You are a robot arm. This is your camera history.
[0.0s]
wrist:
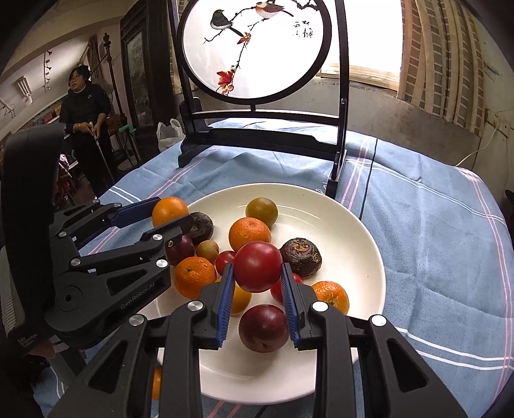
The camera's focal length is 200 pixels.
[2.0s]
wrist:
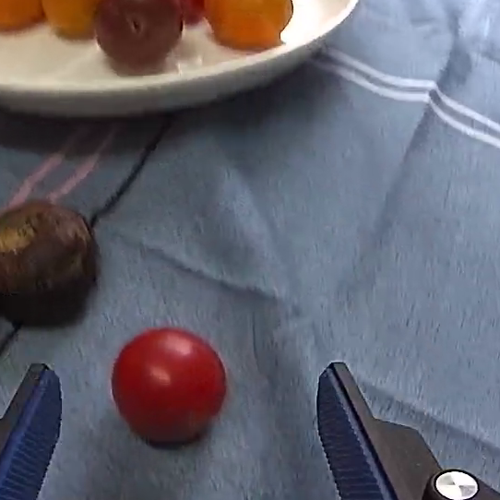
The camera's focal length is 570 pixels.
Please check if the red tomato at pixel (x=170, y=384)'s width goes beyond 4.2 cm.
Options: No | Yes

No

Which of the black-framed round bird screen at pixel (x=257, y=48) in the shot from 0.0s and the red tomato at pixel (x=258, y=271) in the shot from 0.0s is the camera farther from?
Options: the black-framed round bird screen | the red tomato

the black-framed round bird screen

